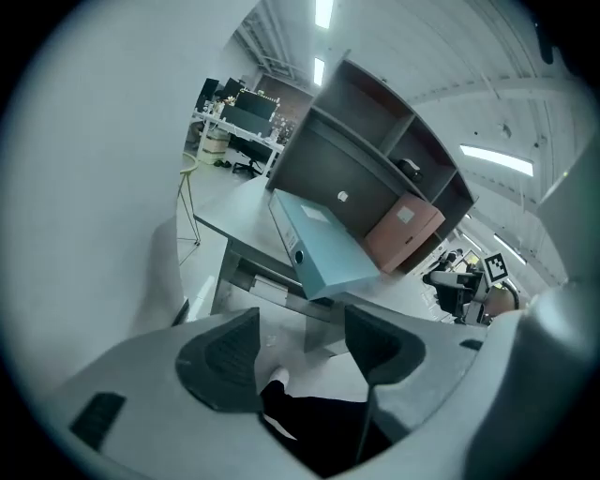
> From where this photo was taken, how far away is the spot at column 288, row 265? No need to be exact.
The spot at column 288, row 265 appears at a camera distance of 30 cm.
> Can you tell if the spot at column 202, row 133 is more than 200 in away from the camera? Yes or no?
No.
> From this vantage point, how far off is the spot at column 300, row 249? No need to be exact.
From the lens, the spot at column 300, row 249 is about 28 cm away.
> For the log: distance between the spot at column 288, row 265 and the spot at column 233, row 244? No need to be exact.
The straight-line distance between the spot at column 288, row 265 and the spot at column 233, row 244 is 12 cm.
